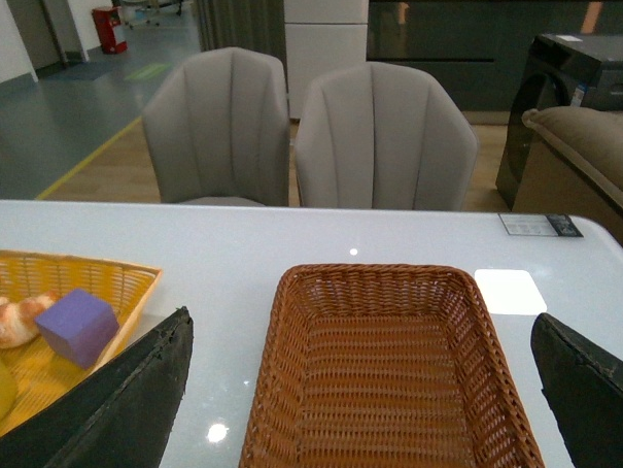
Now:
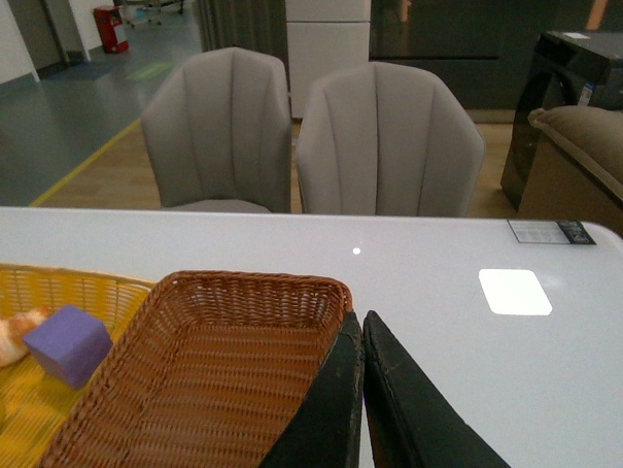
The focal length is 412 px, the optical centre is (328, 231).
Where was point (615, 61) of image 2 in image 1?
[606, 63]
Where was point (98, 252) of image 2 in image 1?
[102, 242]
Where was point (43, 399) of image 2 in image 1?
[53, 378]
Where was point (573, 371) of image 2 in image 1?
hidden
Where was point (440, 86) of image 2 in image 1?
[435, 85]
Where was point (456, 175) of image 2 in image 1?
[451, 172]
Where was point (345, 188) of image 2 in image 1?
[342, 184]
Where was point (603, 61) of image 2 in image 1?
[595, 63]
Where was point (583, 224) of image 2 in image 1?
[571, 217]
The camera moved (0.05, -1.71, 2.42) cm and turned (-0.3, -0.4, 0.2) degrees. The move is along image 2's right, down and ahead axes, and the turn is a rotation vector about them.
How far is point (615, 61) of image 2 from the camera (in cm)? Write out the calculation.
Match in image 1: (606, 63)
Lens distortion: small
Without the rotation = (606, 63) rotated by (0.3, 0.4, -0.2) degrees = (610, 59)
Shift in x = 610 − 615 = -5 px, too small to triangulate
Depth by eye ≈ 140.9 cm
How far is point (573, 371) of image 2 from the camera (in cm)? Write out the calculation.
Match in image 1: hidden, so can't triangulate
Depth by eye ≈ 49.7 cm
